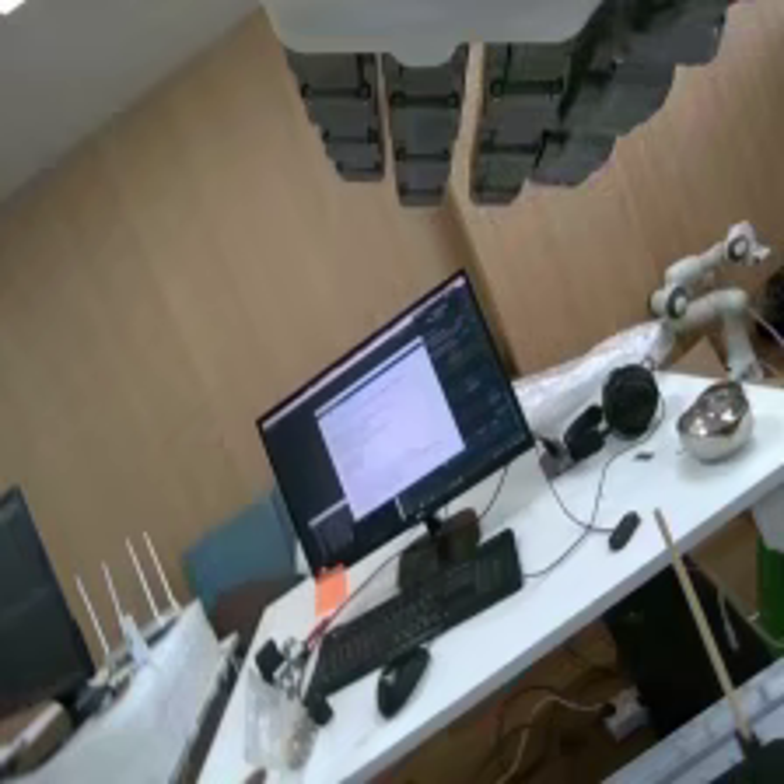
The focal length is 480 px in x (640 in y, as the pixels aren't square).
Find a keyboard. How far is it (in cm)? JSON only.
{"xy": [460, 593], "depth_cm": 88.0}
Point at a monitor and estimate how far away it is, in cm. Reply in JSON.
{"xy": [425, 411], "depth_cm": 106.0}
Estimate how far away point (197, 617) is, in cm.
139.0
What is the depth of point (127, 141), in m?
2.696
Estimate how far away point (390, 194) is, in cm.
270.4
